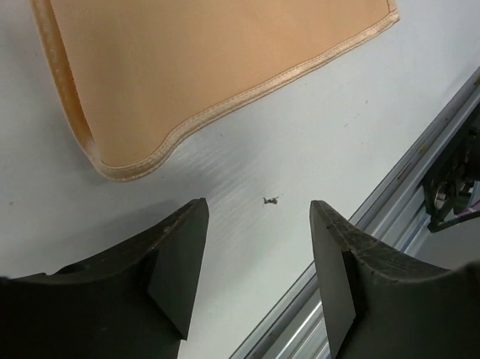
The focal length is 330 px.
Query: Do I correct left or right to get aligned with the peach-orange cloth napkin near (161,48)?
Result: Left, judging by the image.
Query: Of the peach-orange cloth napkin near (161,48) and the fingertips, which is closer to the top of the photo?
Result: The peach-orange cloth napkin near (161,48) is closer to the top edge than the fingertips.
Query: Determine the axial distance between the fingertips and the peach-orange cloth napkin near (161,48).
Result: I'd say 0.043 meters.
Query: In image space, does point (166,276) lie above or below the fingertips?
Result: Point (166,276) appears below the fingertips in the frame.
